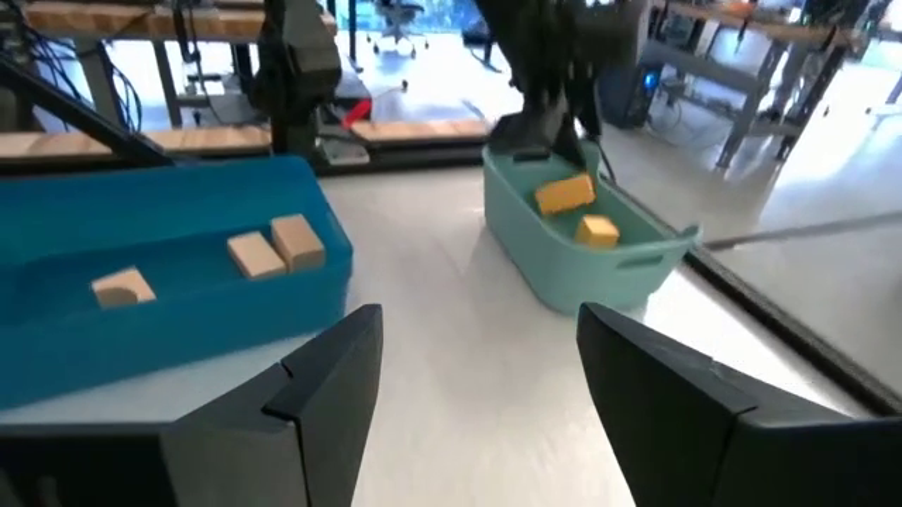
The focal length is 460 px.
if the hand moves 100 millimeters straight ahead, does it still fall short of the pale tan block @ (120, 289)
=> yes
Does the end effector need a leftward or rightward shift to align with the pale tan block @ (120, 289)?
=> left
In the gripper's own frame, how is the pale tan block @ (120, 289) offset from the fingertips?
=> left 246 millimeters, down 85 millimeters and forward 198 millimeters
